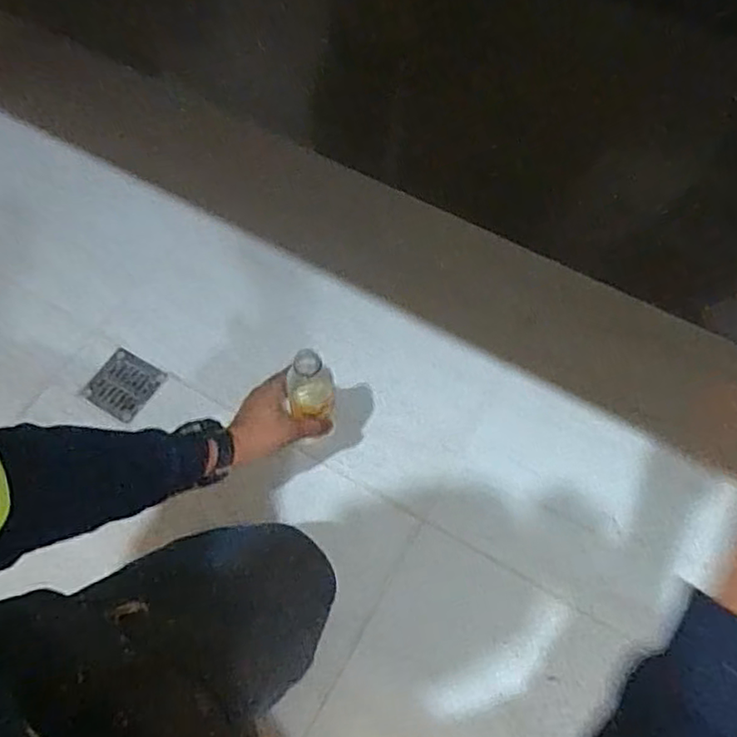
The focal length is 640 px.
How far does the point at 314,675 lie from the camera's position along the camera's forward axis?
82.8 cm

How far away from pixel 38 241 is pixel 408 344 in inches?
27.27

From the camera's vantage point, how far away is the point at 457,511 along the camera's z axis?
3.087 ft

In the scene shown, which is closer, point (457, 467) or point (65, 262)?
point (457, 467)

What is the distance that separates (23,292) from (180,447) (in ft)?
2.13

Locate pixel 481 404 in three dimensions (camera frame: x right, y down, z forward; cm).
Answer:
(18.2, 5.8, 104.0)

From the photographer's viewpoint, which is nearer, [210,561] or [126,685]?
[126,685]

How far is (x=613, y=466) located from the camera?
0.98m

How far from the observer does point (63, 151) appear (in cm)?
125.3

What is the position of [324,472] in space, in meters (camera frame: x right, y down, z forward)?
(-0.065, 0.154, 0.959)

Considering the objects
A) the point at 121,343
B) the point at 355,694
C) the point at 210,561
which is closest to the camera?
the point at 210,561

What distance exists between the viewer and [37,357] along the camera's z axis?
1.04 m

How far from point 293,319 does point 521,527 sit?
19.22 inches

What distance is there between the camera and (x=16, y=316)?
107.5 cm

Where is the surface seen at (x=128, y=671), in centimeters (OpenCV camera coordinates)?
(-15.8, 19.9, 42.4)

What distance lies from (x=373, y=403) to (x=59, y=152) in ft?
2.64

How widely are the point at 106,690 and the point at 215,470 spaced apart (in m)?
0.29

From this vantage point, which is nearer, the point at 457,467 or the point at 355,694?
the point at 355,694

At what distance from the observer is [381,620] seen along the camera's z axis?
2.844ft

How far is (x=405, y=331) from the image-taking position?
110.1 cm

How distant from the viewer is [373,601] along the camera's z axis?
876mm

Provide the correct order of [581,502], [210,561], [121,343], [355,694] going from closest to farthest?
[210,561] → [355,694] → [581,502] → [121,343]

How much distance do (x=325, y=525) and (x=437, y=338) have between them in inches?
14.77
